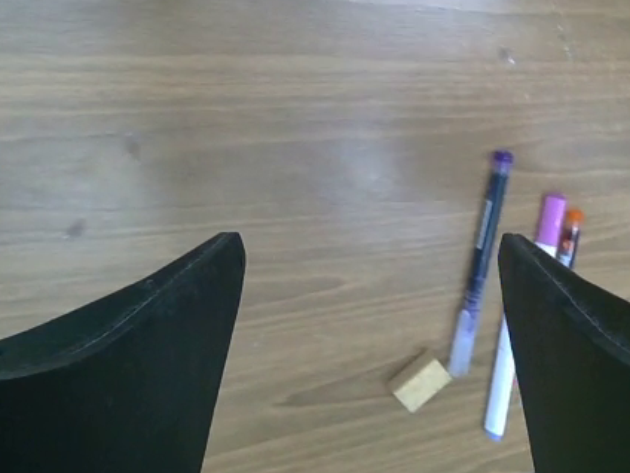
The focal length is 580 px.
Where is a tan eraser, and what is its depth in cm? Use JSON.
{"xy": [422, 377], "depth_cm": 34.6}
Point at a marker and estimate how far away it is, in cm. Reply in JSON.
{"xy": [461, 350], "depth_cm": 35.5}
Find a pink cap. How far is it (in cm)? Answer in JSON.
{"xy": [554, 206], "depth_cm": 35.0}
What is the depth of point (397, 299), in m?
0.338
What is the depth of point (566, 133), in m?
0.348
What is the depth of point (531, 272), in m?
0.119
